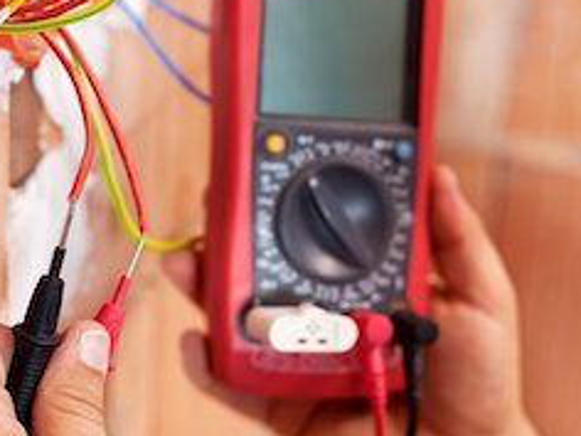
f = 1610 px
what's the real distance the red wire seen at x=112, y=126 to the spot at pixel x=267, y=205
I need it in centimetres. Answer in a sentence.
I'd say 23.1 cm.
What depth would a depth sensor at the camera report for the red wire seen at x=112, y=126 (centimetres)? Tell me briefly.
Roughly 71.2 cm.
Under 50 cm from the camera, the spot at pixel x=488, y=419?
no
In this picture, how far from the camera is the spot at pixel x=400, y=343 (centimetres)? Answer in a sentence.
It's about 93.0 cm away.
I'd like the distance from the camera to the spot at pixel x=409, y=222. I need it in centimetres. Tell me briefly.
Estimated at 97.2 cm.
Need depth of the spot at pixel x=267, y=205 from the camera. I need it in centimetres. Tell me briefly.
Maybe 92.8 cm.
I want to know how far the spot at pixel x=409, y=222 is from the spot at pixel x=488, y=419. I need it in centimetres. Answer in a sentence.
I'd say 17.0 cm.
